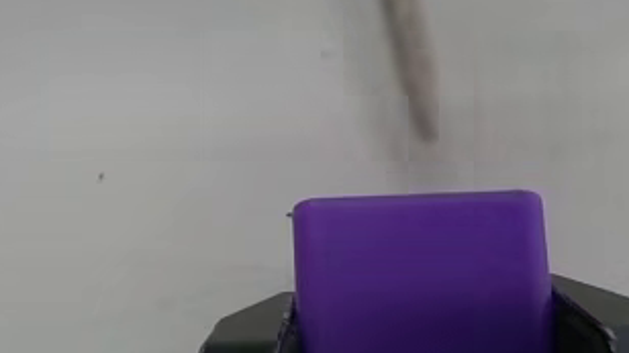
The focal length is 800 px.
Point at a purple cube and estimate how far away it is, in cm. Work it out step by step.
Location: (421, 288)
Endpoints: (302, 336), (551, 324)
Size in pixels = √((551 - 302)² + (336 - 324)²) = 249 px
Real size ≈ 2.6 cm
Depth = focal length · real size / size in pixels = 800 · 2.6 / 249 = 8.4 cm
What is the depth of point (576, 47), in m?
0.12
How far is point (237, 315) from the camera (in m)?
0.09
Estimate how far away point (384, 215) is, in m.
0.09
